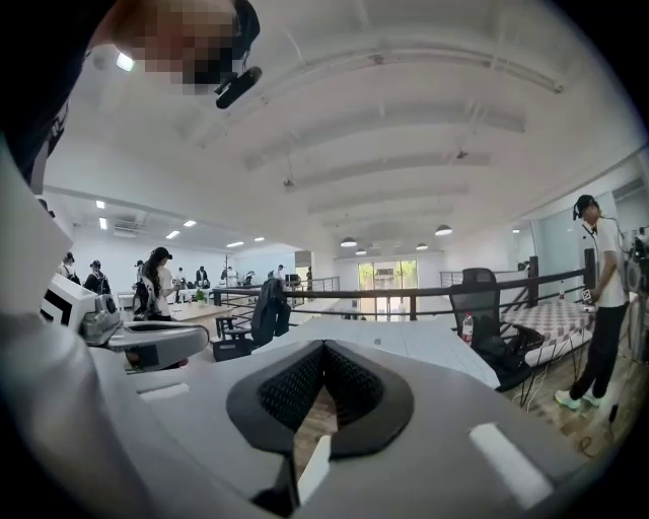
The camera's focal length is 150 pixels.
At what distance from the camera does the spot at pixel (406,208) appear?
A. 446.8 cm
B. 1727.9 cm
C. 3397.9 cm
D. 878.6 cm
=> A
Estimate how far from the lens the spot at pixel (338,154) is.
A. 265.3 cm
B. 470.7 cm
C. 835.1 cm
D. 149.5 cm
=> A
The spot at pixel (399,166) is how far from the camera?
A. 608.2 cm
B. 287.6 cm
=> B
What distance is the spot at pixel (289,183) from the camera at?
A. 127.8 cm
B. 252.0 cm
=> B
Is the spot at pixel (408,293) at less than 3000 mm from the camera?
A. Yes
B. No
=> A
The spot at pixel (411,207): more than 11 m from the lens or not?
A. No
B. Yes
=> A
